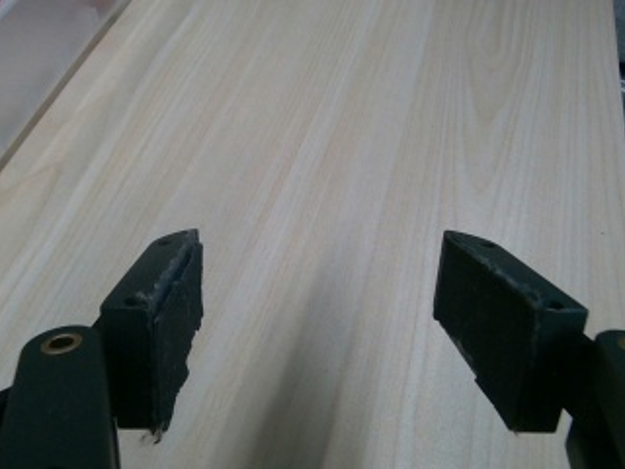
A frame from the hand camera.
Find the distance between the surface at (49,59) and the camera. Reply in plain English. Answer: The distance between the camera and the surface at (49,59) comes out to 16.6 centimeters.
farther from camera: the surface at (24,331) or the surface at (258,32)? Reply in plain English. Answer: Of the pair the surface at (24,331) and the surface at (258,32), the one farther out is the surface at (258,32).
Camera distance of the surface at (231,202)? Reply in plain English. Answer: The estimated depth of the surface at (231,202) from the camera is 16.8 centimeters.
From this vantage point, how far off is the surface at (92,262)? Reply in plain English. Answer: Seen from the camera, the surface at (92,262) lies at a depth of 14.8 centimeters.
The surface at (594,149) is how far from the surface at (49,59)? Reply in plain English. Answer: Measured point to point, the surface at (49,59) and the surface at (594,149) are 24.7 centimeters apart.
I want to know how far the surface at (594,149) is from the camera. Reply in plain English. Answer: The surface at (594,149) is at a depth of 20.9 centimeters.
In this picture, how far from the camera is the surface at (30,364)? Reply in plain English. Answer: The camera is separated from the surface at (30,364) by 5.8 centimeters.
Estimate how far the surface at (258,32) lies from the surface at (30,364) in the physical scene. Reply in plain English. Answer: A string stretched from the surface at (30,364) to the surface at (258,32) would measure 20.3 centimeters.
